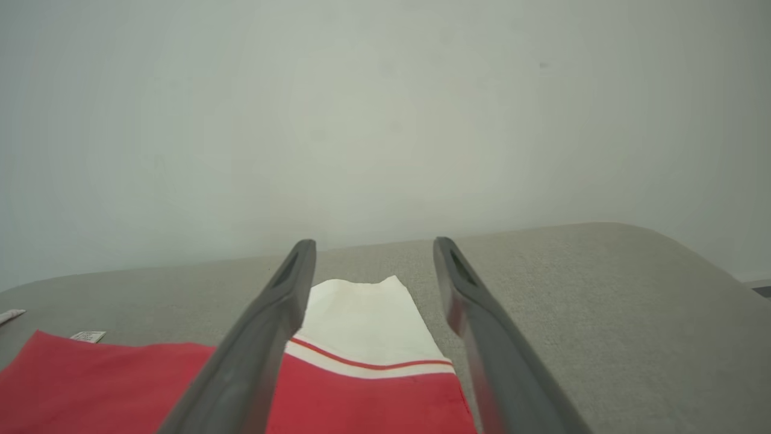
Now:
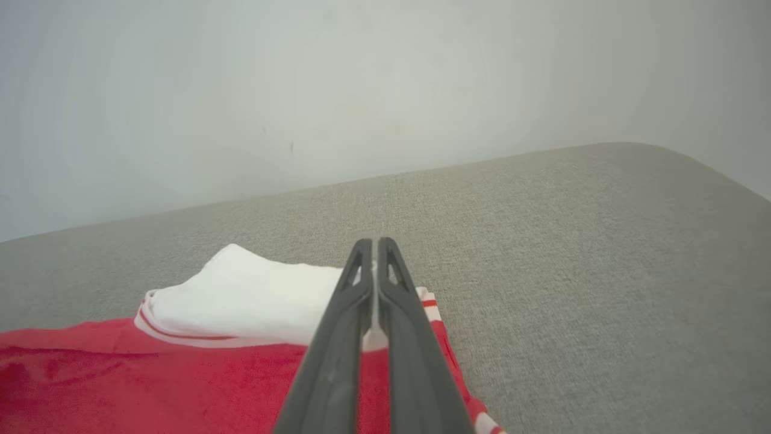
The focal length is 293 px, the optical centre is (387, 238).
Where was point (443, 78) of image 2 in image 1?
[456, 163]
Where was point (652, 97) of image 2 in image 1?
[639, 183]
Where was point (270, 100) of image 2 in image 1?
[310, 173]
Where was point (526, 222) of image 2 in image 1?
[522, 292]
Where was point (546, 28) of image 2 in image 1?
[542, 128]
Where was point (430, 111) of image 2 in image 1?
[444, 188]
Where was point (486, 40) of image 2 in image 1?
[492, 136]
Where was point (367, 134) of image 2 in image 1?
[389, 203]
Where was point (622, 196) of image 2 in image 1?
[605, 274]
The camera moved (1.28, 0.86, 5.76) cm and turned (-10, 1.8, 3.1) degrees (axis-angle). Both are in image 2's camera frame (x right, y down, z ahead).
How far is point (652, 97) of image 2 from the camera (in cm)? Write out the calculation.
In image 1: (639, 183)
Lens distortion: too large to triangulate
Depth ≈ 44.0 cm
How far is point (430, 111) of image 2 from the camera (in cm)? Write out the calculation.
In image 1: (444, 188)
Lens distortion: small
Corrected for the turn = (444, 188) rotated by (10, -1.8, -3.1) degrees = (433, 131)
Parallax in y = 131 - 111 = 20 px
Pixels from centre = 131 - 238 = -107 px
Depth = (focal length × move down - pixels from centre × move ahead) / parallax = (293 × 0.86 - (-107) × 5.76) / 20 = (251.98 - (-616.32)) / 20 = 868.3 / 20 = 43.4 cm
